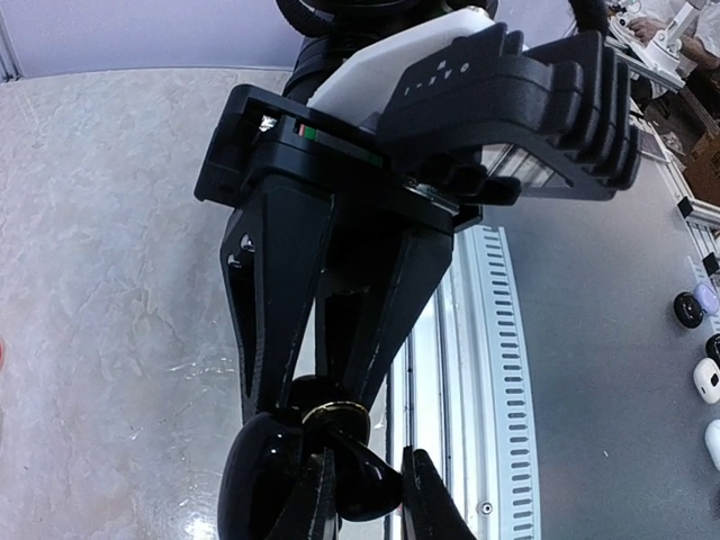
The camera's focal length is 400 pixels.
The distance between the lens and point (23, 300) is 28.8 cm.
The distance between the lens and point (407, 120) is 7.4 cm.
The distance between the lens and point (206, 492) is 24.5 cm.
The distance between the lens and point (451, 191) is 9.0 cm.
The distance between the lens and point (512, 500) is 26.9 cm.
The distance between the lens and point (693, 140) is 243.6 cm.
